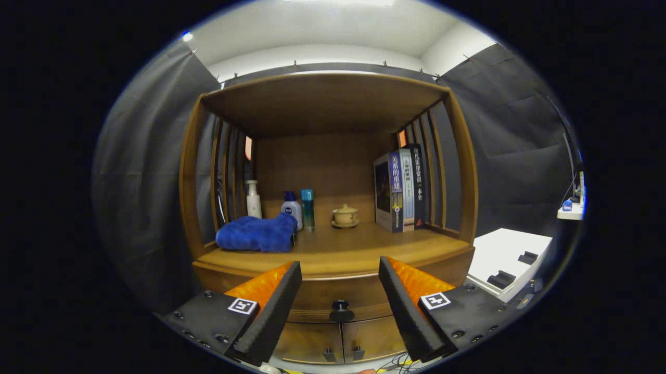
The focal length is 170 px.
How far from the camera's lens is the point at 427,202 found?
43.0cm

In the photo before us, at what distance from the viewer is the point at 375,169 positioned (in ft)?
1.898

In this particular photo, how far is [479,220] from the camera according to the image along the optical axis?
0.882 metres

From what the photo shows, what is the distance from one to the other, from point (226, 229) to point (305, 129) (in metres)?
0.433

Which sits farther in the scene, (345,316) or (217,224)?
(217,224)

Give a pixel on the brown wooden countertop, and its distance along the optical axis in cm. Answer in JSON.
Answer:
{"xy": [333, 254], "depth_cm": 31.8}

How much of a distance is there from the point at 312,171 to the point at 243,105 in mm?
359

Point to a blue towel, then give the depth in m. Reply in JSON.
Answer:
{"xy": [257, 234], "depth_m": 0.309}

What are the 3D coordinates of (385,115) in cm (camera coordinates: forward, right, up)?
(44.4, 14.1, 26.9)

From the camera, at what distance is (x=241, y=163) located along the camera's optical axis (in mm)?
472

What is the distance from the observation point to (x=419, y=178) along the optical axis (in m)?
0.439

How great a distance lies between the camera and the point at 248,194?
0.497 meters

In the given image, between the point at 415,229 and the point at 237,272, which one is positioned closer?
the point at 237,272

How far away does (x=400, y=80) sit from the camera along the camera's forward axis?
254 mm

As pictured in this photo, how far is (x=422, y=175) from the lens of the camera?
439 mm

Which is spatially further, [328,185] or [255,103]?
[328,185]

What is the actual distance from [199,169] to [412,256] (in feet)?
4.281

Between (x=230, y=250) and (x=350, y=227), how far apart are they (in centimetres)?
36.7

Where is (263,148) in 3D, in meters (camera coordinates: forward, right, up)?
(0.590, -0.287, 0.200)
